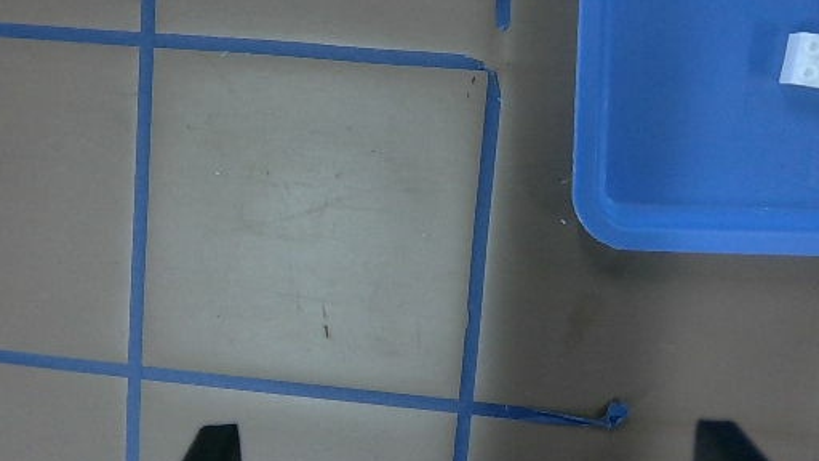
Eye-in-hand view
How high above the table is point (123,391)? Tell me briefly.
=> Its height is 0.0cm.
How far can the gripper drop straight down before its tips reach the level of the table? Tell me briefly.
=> I'd estimate 34.7cm.
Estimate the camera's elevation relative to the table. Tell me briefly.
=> The camera is at 50.0cm.
